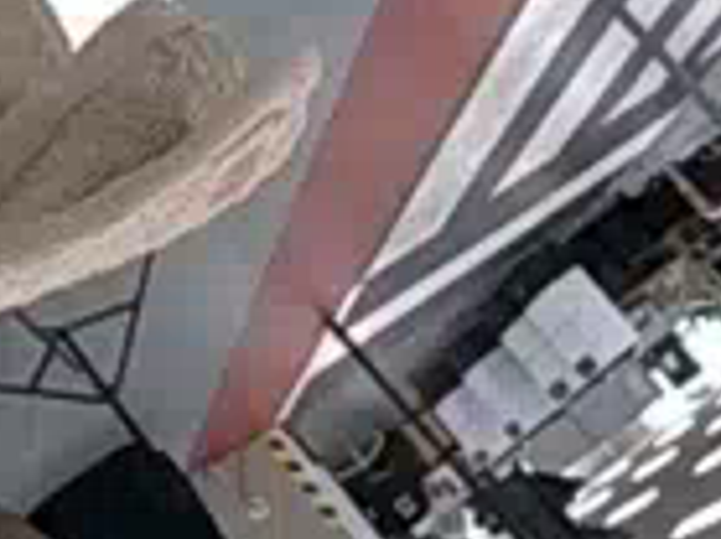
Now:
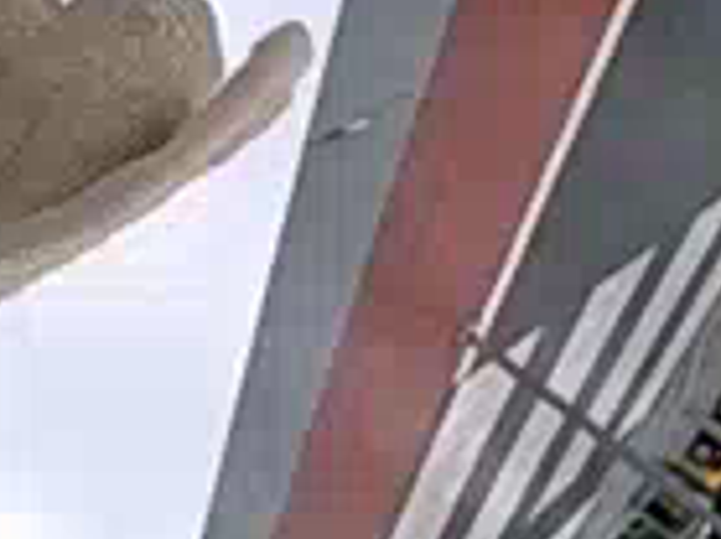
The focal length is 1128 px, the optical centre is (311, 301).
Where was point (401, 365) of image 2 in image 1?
out of view
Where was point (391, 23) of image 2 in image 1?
out of view
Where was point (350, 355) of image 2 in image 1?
out of view
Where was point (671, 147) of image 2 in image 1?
out of view
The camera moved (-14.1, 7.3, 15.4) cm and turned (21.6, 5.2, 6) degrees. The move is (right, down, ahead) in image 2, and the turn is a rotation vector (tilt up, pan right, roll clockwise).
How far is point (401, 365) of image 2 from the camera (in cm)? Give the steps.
In image 1: out of view, so can't triangulate
Depth ≈ 342.9 cm
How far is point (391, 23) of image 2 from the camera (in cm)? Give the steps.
In image 1: out of view, so can't triangulate
Depth ≈ 219.8 cm
